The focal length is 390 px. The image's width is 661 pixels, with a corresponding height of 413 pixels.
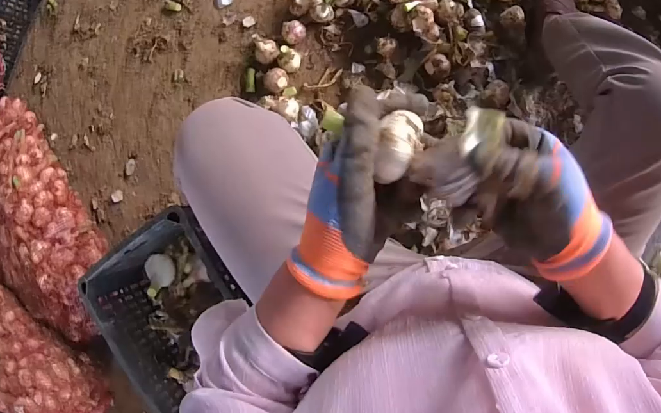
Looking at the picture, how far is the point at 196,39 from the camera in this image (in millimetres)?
782

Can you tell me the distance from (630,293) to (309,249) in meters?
0.244

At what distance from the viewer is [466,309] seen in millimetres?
292

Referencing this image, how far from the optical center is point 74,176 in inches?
34.80

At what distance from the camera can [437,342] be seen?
0.816 ft

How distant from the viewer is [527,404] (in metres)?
0.156

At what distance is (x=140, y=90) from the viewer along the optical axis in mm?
812

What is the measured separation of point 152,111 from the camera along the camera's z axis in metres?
0.810

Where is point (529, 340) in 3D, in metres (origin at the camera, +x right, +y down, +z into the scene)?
(0.126, 0.088, 0.219)

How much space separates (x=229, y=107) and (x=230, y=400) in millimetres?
297

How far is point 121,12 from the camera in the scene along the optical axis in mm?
814

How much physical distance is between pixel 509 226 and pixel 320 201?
0.130m

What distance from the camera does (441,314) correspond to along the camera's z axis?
293 millimetres

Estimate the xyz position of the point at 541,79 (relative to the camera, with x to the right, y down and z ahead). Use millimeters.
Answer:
(397, -235, 633)

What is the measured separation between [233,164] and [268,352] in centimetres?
20.4

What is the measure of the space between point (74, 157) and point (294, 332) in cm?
90.2

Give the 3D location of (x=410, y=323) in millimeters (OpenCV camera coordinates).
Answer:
(61, 90, 288)
